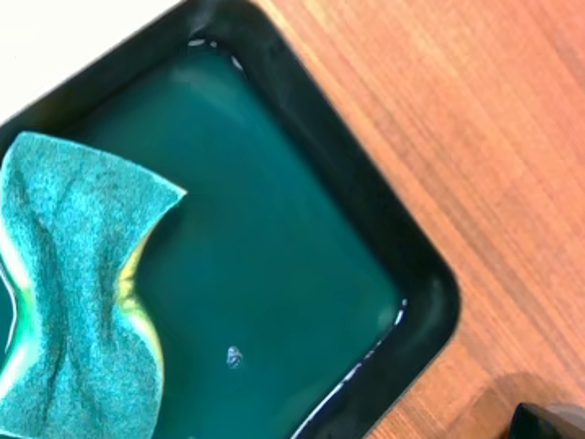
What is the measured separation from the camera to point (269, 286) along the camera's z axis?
0.25m

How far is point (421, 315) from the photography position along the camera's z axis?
0.26 meters

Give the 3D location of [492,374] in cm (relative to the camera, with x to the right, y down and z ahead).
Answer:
(11.3, 8.8, 30.5)

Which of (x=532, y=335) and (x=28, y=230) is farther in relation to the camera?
(x=532, y=335)

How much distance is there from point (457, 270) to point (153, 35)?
20.2cm

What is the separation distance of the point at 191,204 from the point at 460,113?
0.560 ft

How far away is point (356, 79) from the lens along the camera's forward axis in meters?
0.29

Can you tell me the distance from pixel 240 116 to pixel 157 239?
7.2 cm

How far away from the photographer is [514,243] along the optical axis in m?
0.32

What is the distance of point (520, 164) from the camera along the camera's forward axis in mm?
333

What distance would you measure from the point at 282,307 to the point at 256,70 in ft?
0.37

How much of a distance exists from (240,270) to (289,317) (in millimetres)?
34

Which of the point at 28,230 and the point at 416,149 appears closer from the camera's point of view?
the point at 28,230

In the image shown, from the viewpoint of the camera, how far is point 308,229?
0.27 m

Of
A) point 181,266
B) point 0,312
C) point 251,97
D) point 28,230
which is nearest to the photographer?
point 28,230

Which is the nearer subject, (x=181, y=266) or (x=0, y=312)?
(x=0, y=312)

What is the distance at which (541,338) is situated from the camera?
32.4 centimetres

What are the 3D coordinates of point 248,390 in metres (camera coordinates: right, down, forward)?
(-0.021, 0.080, 0.243)

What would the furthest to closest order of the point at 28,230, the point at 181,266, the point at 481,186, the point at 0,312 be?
the point at 481,186, the point at 181,266, the point at 0,312, the point at 28,230

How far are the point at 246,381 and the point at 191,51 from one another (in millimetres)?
157

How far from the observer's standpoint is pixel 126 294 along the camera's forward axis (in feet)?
0.64

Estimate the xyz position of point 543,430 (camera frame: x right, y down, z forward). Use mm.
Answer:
(40, 34, 87)

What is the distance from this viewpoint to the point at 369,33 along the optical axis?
0.30m
